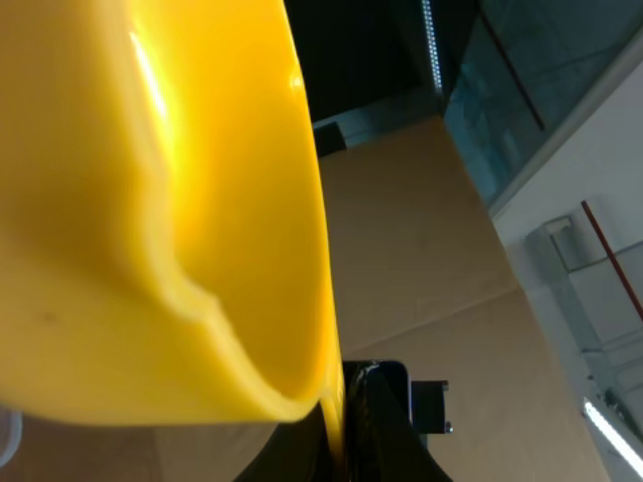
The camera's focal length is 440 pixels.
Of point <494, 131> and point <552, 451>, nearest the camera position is point <552, 451>.
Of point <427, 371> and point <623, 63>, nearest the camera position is point <427, 371>.
